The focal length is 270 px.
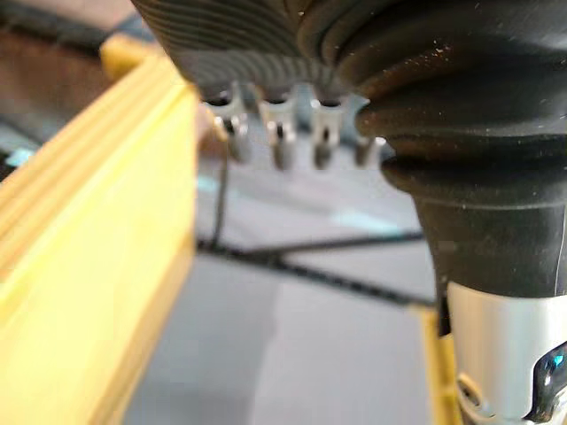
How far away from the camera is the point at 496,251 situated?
0.262 feet

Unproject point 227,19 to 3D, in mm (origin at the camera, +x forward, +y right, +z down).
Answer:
(76, -18, -57)

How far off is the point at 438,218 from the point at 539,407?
12.2 cm

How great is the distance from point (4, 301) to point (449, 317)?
21.9cm

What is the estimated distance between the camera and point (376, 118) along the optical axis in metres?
0.073

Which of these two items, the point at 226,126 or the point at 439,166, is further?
the point at 226,126

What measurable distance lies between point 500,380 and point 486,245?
87 mm

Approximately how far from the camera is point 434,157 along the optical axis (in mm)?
73

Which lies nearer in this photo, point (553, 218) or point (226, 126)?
point (553, 218)

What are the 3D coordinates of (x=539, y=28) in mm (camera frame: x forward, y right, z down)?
(50, 47, -37)

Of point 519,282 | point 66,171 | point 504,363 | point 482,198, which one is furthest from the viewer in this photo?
point 66,171

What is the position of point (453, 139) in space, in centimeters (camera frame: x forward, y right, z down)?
(6.4, 3.9, -2.0)

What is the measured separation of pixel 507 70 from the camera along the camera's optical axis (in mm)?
51

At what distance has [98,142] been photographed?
0.205 metres

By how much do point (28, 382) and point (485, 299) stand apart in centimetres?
27.2

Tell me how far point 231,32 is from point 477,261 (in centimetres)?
10.6

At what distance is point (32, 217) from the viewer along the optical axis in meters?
0.159

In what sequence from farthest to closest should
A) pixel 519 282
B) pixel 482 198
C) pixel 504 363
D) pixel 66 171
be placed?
pixel 66 171
pixel 504 363
pixel 519 282
pixel 482 198

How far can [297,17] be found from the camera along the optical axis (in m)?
0.069

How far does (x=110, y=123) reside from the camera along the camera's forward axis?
0.724 ft

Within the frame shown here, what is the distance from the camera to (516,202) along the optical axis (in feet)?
0.202

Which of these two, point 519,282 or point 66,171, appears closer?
point 519,282
